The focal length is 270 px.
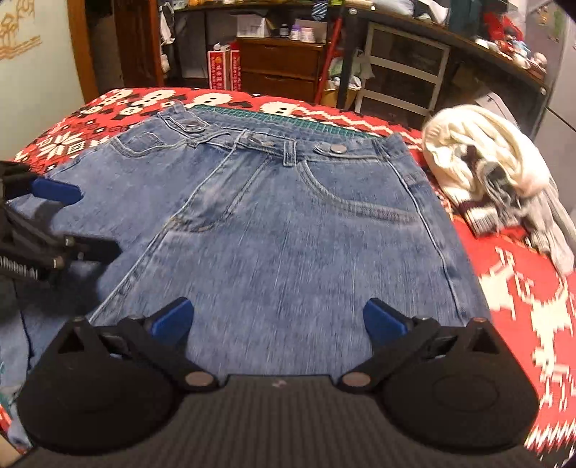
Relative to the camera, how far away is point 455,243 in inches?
7.69

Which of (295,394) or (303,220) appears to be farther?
(303,220)

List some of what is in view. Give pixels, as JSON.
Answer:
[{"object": "red patterned blanket", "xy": [521, 288]}]

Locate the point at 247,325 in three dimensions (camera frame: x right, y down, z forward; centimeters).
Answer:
(-1.7, 5.0, 14.4)

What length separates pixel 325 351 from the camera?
136 millimetres

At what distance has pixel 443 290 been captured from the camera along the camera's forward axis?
16.4 cm

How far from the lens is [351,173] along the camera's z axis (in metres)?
0.244

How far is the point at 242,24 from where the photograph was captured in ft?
3.781

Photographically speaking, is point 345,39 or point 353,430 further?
point 345,39

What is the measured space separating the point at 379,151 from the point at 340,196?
9.6cm

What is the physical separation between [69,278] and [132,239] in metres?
0.062

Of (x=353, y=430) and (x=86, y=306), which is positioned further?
(x=86, y=306)

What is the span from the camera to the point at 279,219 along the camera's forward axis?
198mm

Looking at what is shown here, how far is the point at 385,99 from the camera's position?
130.3 centimetres

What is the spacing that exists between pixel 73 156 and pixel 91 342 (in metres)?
0.362

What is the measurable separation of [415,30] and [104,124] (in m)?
1.167

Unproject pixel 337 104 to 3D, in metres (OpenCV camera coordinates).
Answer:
(0.283, -0.627, 1.143)

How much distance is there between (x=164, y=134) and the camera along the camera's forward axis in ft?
0.949
